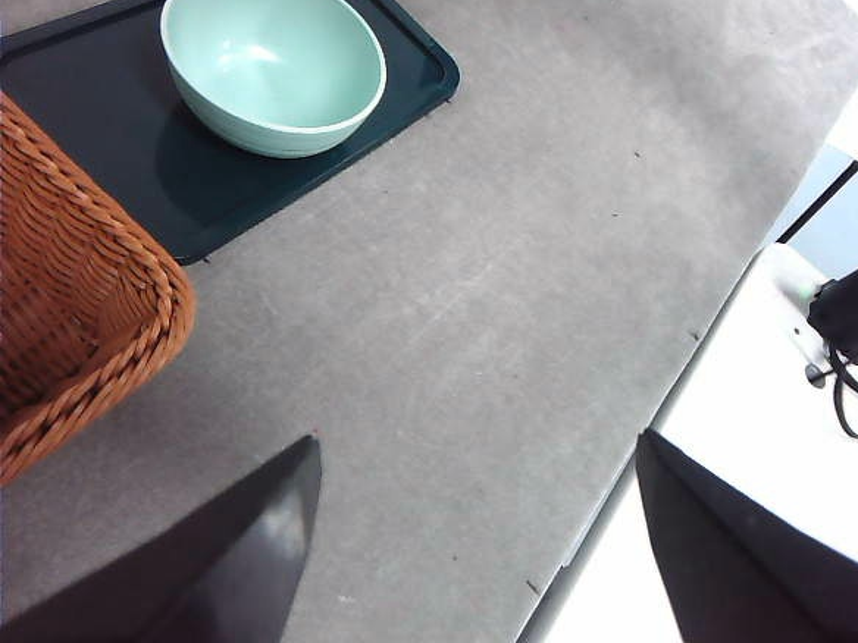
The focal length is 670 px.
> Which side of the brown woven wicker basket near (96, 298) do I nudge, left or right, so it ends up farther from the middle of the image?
right
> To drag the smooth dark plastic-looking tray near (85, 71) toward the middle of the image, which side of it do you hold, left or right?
right
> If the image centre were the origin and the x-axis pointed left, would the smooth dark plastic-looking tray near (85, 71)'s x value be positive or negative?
positive
